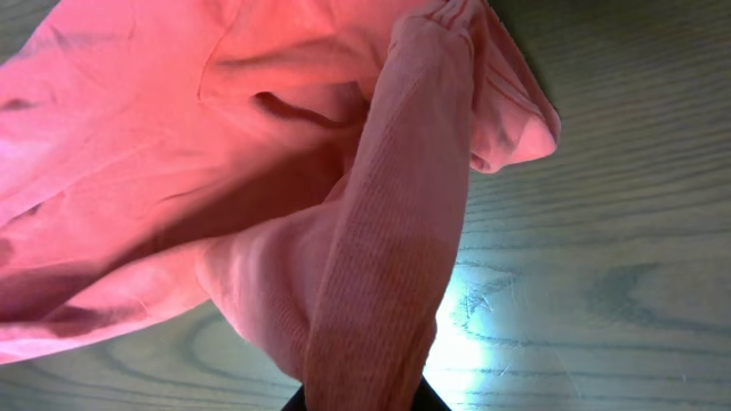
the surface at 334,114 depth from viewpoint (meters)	0.243
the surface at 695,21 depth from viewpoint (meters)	0.189
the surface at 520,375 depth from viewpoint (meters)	0.250
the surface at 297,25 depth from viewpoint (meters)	0.227
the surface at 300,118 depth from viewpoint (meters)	0.247
